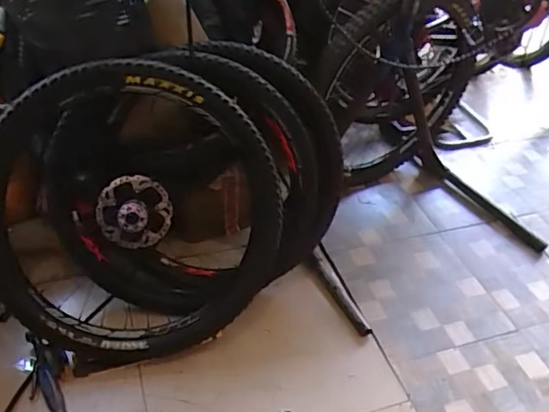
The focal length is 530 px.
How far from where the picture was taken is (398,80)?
5.403 ft

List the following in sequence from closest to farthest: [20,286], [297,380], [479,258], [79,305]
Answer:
[20,286]
[297,380]
[79,305]
[479,258]

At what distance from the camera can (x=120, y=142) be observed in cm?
131.0

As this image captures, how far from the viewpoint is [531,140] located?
7.329 feet

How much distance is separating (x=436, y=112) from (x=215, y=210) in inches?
35.46

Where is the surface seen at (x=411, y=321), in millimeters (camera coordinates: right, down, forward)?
(376, 317, 1453)

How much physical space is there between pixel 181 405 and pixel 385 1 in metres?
1.138

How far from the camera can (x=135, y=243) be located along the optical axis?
1252 mm

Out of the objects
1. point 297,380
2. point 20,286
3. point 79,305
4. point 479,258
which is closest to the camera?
point 20,286

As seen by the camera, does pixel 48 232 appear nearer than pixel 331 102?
Yes

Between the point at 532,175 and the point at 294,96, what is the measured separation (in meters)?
1.207

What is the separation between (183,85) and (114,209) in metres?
0.324

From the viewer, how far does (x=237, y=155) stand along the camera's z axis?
130.2cm

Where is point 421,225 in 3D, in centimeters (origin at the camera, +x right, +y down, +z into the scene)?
(48.8, 6.4, 175.5)

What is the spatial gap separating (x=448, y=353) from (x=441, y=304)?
16.0 cm

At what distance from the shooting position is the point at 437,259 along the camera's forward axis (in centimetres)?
163.6

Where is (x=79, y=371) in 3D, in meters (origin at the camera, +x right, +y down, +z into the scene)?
(-0.461, 0.390, 1.240)

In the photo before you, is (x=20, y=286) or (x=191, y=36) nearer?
(x=20, y=286)

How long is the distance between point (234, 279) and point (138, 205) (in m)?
0.316

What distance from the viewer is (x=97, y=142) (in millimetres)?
1310

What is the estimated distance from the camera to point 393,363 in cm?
133.2

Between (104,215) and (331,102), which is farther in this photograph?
(331,102)

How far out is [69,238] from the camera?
51.94 inches
